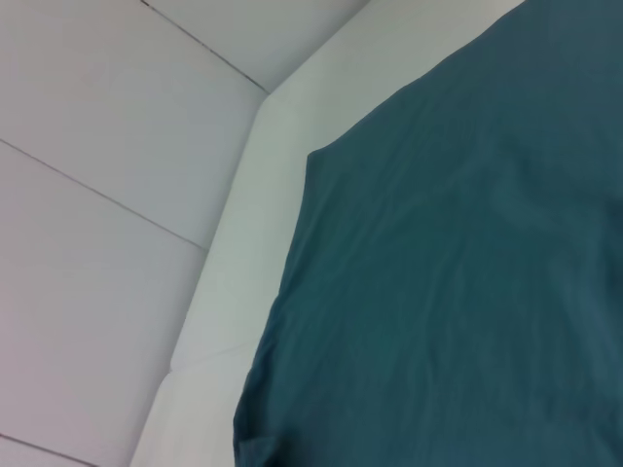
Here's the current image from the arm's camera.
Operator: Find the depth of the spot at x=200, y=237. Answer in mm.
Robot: 1041 mm
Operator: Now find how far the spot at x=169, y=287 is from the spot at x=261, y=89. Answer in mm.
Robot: 477 mm
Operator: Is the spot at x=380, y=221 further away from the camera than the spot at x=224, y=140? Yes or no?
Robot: no
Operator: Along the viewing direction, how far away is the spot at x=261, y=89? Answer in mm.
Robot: 1221 mm
